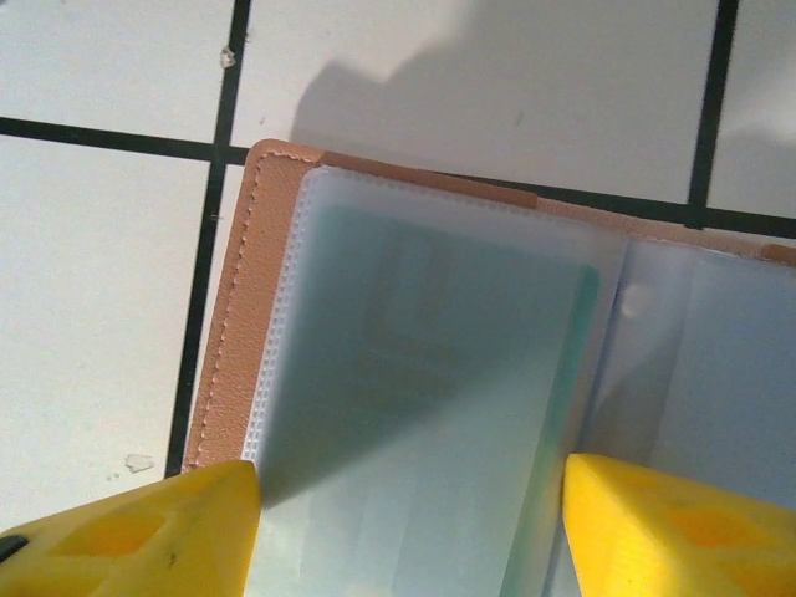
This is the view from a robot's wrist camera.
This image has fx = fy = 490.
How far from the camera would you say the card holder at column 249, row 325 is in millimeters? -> The card holder at column 249, row 325 sits about 102 mm away.
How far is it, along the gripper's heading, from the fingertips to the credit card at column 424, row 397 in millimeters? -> 7 mm or so.
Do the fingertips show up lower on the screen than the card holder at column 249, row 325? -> Yes.
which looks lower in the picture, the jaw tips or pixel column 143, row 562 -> In the picture, pixel column 143, row 562 appears lower than the jaw tips.
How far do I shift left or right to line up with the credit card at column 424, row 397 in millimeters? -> Something like 3 mm right.
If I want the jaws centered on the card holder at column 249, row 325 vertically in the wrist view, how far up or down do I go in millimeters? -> Approximately 23 mm up.
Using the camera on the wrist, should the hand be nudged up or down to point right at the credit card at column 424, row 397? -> Go up.
